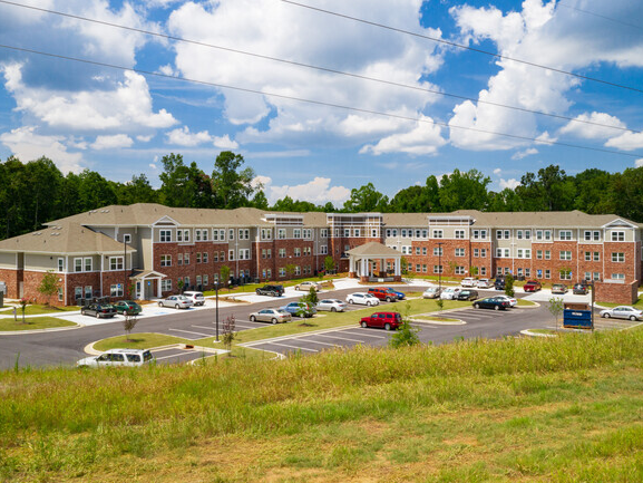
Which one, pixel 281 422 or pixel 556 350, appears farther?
pixel 556 350

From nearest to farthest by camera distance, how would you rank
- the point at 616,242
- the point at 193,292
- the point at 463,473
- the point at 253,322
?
the point at 463,473 → the point at 253,322 → the point at 193,292 → the point at 616,242

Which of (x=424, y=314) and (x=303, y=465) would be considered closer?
(x=303, y=465)

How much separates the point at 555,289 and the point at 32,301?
57.8 m

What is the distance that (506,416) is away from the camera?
10.9 meters

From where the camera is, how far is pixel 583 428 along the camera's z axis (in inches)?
391

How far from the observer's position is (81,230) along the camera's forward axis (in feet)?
180

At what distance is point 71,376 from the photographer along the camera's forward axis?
51.3 feet

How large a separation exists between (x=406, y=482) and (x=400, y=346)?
13527mm

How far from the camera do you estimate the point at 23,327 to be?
39698mm

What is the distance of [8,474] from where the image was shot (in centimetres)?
828

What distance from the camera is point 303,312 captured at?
146 feet

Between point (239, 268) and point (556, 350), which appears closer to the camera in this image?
point (556, 350)

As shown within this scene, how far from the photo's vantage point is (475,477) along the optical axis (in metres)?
7.61

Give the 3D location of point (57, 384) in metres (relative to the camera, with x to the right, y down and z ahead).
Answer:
(-6.84, 3.70, 13.46)

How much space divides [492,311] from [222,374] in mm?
39695

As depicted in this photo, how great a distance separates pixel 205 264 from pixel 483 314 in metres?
34.2

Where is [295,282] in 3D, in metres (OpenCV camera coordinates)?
(-3.59, 5.82, 72.40)

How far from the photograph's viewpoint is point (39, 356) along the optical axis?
30490 mm

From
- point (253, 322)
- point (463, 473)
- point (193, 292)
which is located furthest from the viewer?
point (193, 292)

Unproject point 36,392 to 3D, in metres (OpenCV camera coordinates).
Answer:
(-6.89, 3.64, 12.57)

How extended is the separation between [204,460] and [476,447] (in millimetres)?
4754

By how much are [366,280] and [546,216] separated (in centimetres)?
2758
